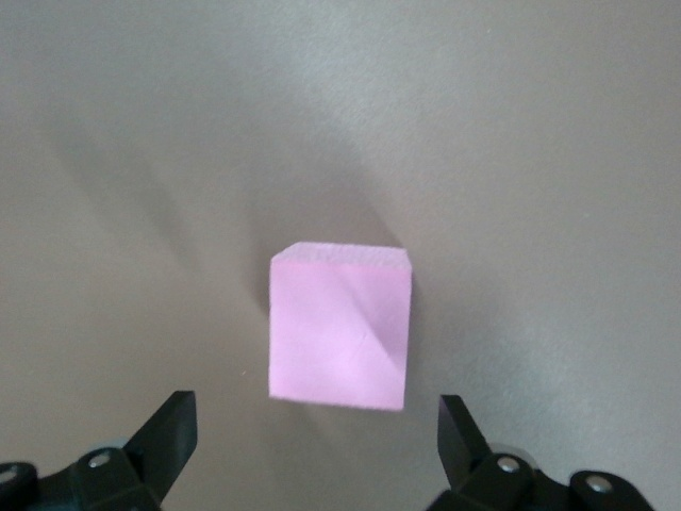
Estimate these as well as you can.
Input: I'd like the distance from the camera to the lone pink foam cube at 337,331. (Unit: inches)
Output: 6.9 in.
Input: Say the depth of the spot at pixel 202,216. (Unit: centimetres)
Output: 23.6 cm.
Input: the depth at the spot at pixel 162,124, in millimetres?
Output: 230 mm.
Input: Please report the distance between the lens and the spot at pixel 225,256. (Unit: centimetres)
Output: 23.8 cm.
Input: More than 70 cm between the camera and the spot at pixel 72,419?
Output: No.
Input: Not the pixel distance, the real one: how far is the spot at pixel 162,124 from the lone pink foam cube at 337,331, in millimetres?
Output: 156 mm.
